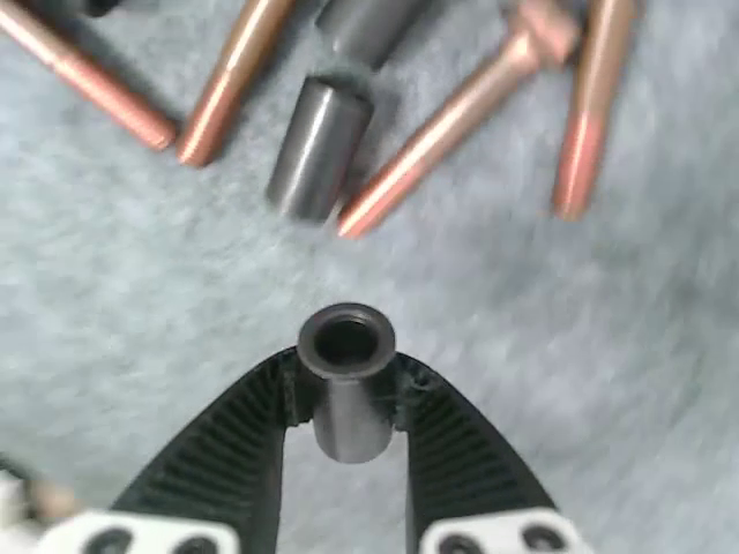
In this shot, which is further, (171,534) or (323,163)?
(323,163)

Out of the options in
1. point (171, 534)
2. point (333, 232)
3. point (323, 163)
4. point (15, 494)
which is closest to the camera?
point (171, 534)

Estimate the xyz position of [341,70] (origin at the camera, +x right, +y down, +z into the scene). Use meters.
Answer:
(-0.010, -0.052, 0.131)

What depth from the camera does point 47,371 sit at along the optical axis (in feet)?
0.607

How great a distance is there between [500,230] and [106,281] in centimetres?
12.3

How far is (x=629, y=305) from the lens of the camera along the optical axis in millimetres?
158

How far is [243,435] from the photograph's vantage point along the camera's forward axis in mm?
97

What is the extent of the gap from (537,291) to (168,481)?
0.114m

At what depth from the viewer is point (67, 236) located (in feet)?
0.520

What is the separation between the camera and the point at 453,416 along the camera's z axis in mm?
104

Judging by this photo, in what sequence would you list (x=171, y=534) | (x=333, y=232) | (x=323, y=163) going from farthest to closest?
1. (x=333, y=232)
2. (x=323, y=163)
3. (x=171, y=534)

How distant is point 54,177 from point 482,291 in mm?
129

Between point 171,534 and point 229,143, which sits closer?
point 171,534

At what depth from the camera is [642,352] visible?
0.166 metres

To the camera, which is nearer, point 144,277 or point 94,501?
point 144,277

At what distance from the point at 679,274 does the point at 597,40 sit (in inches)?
2.92

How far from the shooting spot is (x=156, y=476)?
8.5cm

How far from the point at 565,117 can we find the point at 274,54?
0.246 ft

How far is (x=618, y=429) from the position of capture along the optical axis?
0.182m

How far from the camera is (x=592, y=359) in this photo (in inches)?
6.64

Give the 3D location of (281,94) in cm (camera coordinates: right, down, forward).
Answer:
(-2.6, -4.7, 13.4)

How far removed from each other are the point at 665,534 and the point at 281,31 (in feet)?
0.743

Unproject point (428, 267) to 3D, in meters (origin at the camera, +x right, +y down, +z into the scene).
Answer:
(0.015, -0.003, 0.156)
